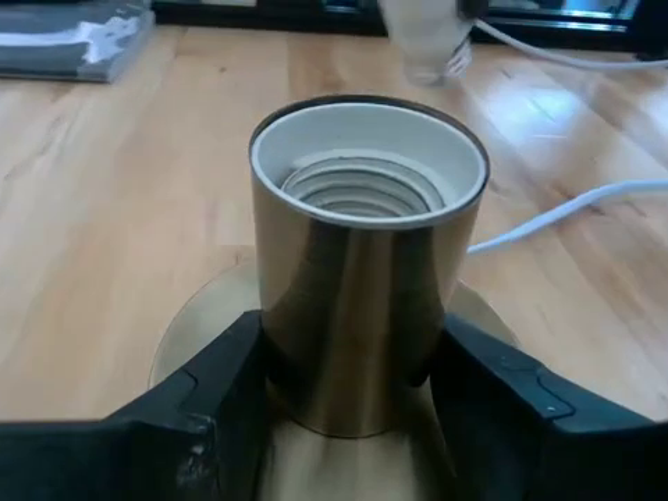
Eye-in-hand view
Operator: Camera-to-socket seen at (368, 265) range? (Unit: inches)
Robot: 2.6 inches
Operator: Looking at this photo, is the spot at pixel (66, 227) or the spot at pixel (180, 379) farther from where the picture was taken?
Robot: the spot at pixel (66, 227)
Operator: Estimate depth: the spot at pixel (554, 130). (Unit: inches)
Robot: 11.9 inches
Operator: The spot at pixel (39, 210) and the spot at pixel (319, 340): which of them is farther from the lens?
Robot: the spot at pixel (39, 210)
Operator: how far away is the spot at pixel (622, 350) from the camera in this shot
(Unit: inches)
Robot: 6.3 inches
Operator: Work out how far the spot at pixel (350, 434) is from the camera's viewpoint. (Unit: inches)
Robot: 3.9 inches
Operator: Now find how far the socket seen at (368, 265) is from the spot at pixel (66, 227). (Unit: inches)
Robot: 6.4 inches
